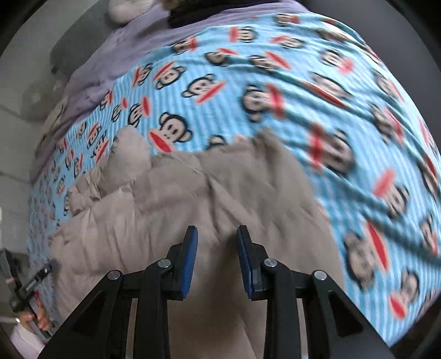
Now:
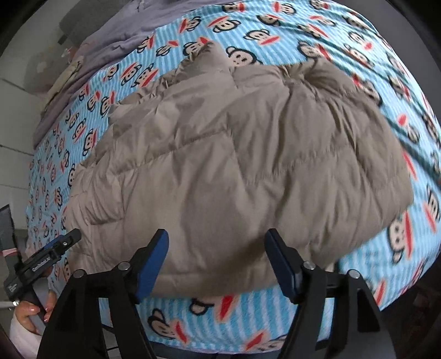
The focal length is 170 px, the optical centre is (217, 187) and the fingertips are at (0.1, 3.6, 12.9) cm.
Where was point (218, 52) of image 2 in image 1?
[126, 151]
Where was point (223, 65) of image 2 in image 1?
[130, 168]
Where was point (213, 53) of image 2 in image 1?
[117, 155]
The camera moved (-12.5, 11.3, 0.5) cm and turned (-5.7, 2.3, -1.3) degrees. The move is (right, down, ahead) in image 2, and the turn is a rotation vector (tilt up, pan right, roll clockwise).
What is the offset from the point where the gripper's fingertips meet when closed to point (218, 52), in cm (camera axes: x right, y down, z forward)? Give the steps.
Same point in image 1: (126, 151)
Lens distortion: too large to triangulate
Depth by eye ≈ 18.0 cm
Right of the camera ≈ 0.3 cm
Down from the camera ≈ -18.6 cm
From the fingertips = (right, down, depth) − fingertips = (0.3, -18.6, 18.0) − (0.1, 3.6, 12.9) = (0.2, -22.2, 5.1) cm
Would closing now pinch that exact spot? no
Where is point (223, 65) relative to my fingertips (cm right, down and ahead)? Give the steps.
Same point in image 1: (130, 168)
Lens distortion: too large to triangulate
Depth by eye ≈ 18.4 cm
Right of the camera ≈ 0.8 cm
Down from the camera ≈ -16.3 cm
From the fingertips = (right, down, depth) − fingertips = (0.8, -16.3, 18.4) − (0.1, 3.6, 12.9) = (0.7, -19.9, 5.5) cm
Would closing now pinch that exact spot? no
